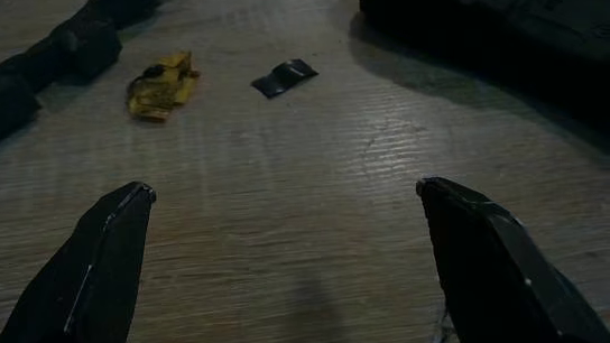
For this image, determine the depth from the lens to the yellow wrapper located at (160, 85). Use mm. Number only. 248
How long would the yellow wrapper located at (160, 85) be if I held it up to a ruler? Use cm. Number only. 4.5
